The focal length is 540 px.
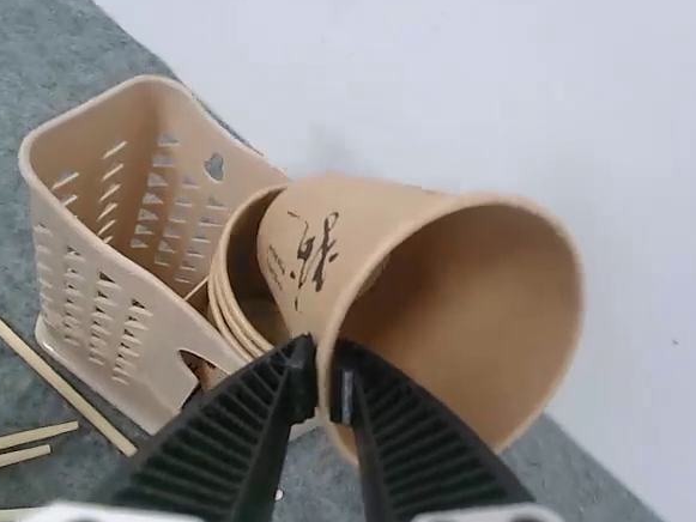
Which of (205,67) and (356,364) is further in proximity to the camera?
(205,67)

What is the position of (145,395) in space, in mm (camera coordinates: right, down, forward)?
(-105, 70, 285)

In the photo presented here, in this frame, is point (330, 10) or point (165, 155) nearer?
point (165, 155)

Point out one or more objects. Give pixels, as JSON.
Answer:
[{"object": "brown paper cup", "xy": [441, 291]}, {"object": "beige basket", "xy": [119, 206]}]

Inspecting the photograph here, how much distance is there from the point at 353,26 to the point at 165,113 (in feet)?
0.480

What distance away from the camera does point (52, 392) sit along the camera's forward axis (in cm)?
29.0

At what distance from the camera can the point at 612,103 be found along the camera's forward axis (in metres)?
0.290

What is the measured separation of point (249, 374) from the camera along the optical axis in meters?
0.110

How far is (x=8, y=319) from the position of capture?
29.6 cm

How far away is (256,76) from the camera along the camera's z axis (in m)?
0.395

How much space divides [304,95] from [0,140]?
19.6 cm

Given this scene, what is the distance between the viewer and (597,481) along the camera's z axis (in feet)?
1.425

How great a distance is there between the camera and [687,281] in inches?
12.97

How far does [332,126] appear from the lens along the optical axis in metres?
0.392

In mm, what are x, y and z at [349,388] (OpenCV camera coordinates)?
(0, 27, 115)

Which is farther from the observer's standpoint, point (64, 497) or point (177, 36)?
point (177, 36)

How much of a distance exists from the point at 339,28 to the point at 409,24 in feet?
0.160

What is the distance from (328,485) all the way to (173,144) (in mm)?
217
